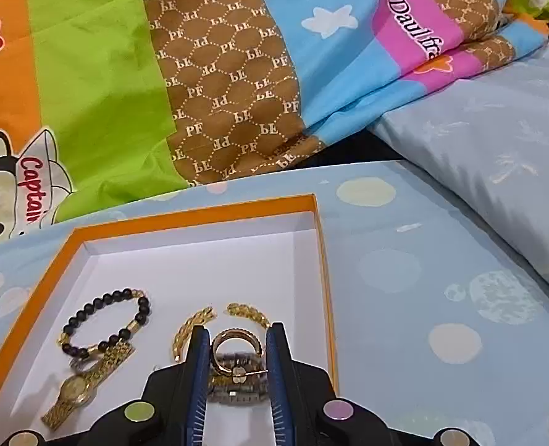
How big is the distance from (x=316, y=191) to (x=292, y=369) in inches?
10.24

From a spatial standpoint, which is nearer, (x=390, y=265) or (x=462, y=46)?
(x=390, y=265)

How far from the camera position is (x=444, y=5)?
43.7cm

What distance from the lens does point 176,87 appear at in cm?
39.3

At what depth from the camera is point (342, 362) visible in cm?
19.4

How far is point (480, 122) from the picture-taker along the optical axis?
324 millimetres

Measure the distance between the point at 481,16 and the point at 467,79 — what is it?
12.1cm

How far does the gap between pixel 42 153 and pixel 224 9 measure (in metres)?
0.268

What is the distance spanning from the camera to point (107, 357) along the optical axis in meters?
0.212

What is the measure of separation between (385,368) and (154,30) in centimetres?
40.4

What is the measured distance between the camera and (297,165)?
0.389 meters

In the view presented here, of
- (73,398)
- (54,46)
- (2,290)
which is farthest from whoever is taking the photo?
(54,46)

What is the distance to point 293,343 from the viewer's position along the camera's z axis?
21.0cm

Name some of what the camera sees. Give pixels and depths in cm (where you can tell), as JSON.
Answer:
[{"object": "striped monkey-print quilt", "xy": [112, 14], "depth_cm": 36.5}, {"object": "black bead bracelet", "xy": [106, 317]}, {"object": "blue planet-print pillow", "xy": [484, 354], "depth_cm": 17.8}, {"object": "gold watch", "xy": [75, 388], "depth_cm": 19.1}, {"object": "gold chain bracelet", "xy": [192, 323]}, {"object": "gold ring", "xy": [233, 351]}]

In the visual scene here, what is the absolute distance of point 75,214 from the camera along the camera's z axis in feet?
1.180

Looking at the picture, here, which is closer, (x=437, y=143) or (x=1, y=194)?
(x=437, y=143)

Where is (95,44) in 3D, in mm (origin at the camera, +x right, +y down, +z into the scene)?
(-197, -206, 366)

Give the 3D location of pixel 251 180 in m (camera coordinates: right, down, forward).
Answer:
(-0.022, -0.041, 0.369)
